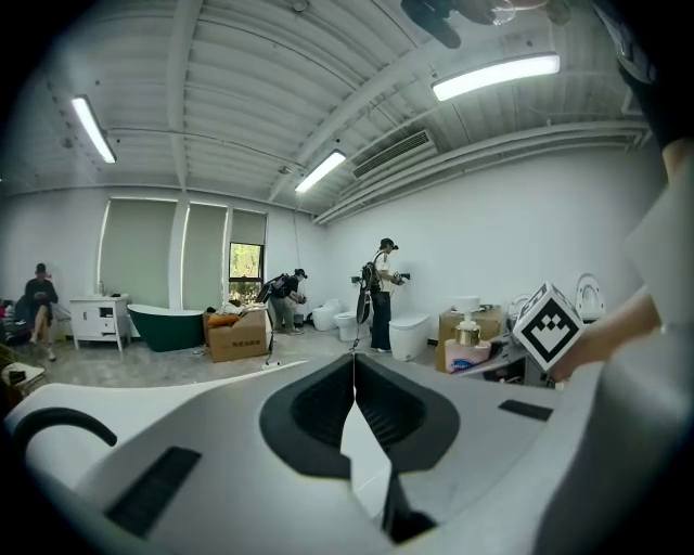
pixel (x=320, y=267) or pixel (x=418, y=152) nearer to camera pixel (x=418, y=152)
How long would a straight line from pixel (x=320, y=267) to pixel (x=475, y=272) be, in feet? 10.0 ft
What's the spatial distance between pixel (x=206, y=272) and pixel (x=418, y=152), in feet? 12.5 ft
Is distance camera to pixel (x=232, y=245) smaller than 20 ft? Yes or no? yes
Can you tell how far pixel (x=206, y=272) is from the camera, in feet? 7.9 ft
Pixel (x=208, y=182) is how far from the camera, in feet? 6.9 ft
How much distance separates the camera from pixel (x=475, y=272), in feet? 5.8 ft
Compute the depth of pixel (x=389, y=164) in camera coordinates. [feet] 6.3 ft
